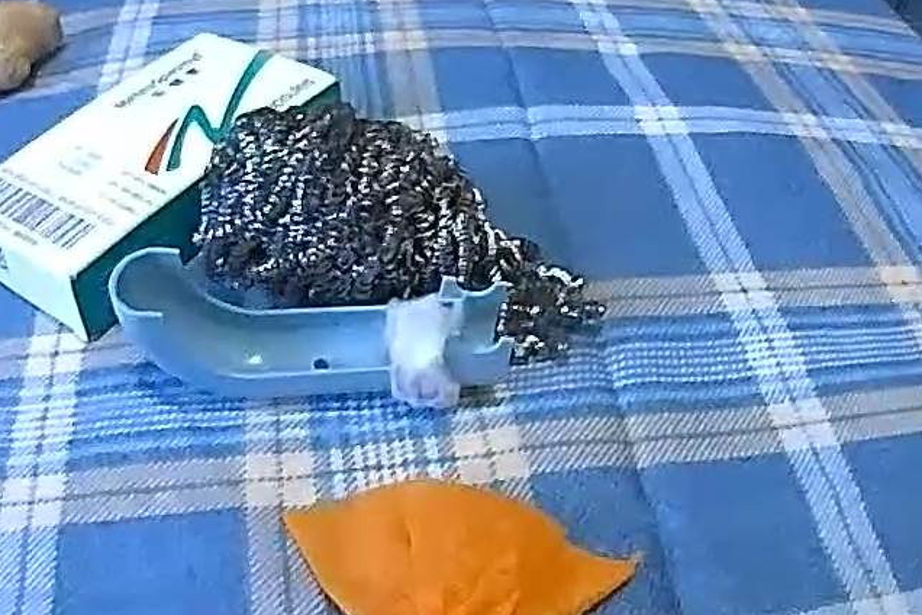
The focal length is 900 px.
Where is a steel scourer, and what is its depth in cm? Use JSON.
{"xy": [350, 208], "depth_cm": 16.1}
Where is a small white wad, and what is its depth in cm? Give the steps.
Position in the image: (425, 354)
Edge pixels: (420, 408), (424, 298)
Span in the image = sqrt((424 - 420)**2 + (408 - 298)**2) = 110 px
True span ~ 2.1 cm
Depth = focal length * true span / span in the image = 900 * 2.1 / 110 = 17.2 cm
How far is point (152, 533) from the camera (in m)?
0.151
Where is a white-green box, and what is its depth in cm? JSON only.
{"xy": [103, 173], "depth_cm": 18.4}
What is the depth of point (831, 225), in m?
0.220
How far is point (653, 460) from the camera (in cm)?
17.0
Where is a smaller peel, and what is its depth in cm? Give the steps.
Position in the image: (453, 557)
Edge pixels: (300, 555), (624, 560)
Span in the image = sqrt((624 - 300)**2 + (560 - 555)**2) = 324 px
True span ~ 5.5 cm
Depth = focal length * true span / span in the image = 900 * 5.5 / 324 = 15.3 cm
